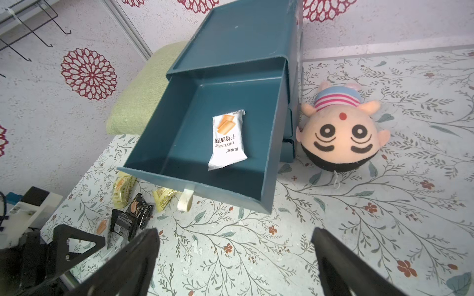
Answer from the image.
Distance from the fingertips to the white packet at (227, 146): 14cm.
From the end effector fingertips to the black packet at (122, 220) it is 42cm.
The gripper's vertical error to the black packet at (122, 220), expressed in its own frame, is 24cm down.
